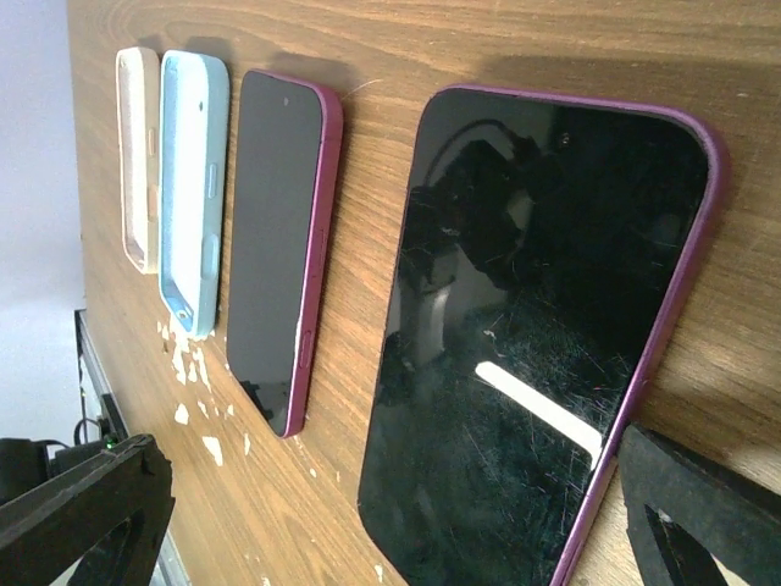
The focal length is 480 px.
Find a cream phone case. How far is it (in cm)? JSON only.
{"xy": [137, 61], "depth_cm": 31.6}
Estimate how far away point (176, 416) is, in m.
0.37
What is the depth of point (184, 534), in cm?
39.4
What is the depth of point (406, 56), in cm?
13.6
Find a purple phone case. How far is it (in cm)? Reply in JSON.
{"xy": [712, 143], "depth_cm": 7.4}
